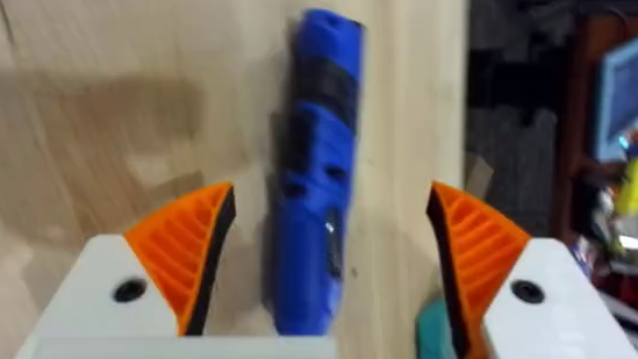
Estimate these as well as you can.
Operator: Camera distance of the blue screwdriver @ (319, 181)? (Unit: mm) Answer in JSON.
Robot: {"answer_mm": 199}
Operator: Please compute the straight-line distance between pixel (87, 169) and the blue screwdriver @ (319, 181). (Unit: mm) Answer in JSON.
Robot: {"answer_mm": 96}
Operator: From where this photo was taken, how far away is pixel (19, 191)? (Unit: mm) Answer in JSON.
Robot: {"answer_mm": 150}
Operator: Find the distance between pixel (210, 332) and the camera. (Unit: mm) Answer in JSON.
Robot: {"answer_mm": 224}
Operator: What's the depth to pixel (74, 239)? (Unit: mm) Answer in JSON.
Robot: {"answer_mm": 166}
